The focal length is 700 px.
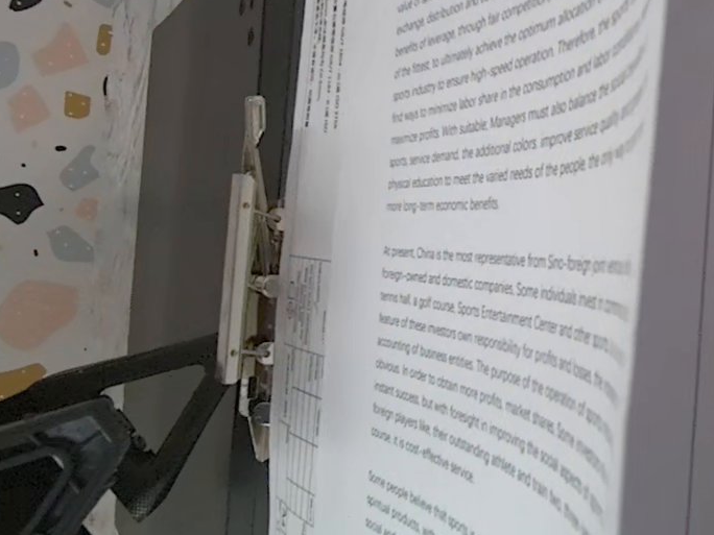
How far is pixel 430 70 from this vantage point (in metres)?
0.205

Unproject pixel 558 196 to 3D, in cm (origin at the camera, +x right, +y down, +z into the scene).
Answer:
(4.4, -1.5, 14.9)

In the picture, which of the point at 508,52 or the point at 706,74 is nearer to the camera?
the point at 706,74

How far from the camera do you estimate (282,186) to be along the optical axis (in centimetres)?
30.0

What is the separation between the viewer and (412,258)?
0.208 metres

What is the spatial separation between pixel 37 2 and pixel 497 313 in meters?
0.662

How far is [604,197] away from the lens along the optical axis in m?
0.135

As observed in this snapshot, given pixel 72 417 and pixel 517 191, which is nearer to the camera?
pixel 517 191

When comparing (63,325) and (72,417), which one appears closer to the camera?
(72,417)

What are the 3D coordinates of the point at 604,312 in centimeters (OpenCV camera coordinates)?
(4.9, 0.9, 13.4)

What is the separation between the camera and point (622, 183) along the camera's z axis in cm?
13.1

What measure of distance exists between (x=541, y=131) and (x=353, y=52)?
0.360ft

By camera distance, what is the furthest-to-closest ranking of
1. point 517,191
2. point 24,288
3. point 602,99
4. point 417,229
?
1. point 24,288
2. point 417,229
3. point 517,191
4. point 602,99

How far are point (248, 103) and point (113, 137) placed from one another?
338 mm

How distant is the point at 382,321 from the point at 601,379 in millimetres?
96

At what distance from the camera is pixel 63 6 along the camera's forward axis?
728mm

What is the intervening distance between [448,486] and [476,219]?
65 mm

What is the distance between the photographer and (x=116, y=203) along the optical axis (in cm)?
61.1

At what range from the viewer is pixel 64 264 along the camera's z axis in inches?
29.65

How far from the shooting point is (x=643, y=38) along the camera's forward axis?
0.416 ft

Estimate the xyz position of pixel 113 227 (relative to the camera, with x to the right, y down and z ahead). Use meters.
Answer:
(-0.166, -0.030, 0.616)

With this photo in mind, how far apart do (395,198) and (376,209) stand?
0.042 feet

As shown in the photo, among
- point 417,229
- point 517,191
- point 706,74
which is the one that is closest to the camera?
point 706,74
